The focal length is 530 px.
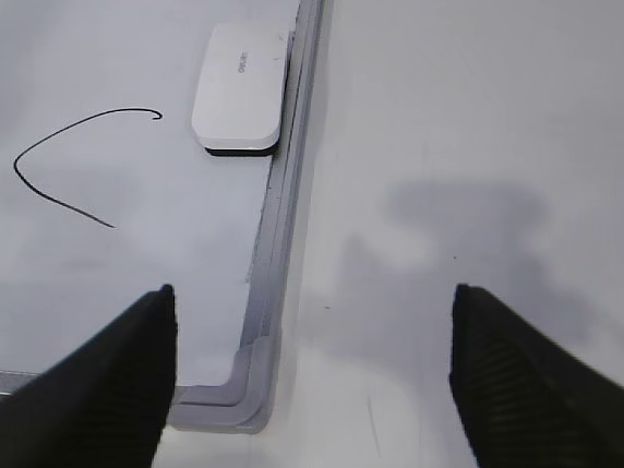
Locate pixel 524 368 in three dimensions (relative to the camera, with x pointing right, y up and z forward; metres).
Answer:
(0.034, -0.022, 0.087)

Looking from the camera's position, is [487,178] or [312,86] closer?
[487,178]

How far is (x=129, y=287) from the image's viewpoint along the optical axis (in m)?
0.329

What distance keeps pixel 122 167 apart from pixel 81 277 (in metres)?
0.089

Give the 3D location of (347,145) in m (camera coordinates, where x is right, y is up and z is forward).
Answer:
(0.027, 0.066, 0.399)

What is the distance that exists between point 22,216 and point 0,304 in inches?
2.55

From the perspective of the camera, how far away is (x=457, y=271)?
1.118ft

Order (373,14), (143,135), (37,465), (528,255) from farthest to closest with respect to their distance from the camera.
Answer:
(373,14) > (143,135) > (528,255) > (37,465)

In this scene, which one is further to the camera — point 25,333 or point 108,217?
point 108,217

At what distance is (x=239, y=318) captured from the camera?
31.3 cm

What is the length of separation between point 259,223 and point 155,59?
193mm

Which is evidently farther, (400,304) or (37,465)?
(400,304)

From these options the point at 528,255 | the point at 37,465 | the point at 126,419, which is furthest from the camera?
the point at 528,255

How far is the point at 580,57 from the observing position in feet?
1.458

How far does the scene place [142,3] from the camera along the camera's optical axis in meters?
0.487

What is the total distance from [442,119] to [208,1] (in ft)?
0.801

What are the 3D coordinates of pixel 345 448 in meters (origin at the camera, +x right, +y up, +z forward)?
(0.017, -0.112, 0.286)

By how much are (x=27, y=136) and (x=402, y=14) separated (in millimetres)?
330

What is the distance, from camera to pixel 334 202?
0.372 metres

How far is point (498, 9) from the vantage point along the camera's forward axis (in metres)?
0.484

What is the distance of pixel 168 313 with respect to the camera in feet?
0.376

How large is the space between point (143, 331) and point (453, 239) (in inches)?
11.14

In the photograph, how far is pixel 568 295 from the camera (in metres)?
0.330
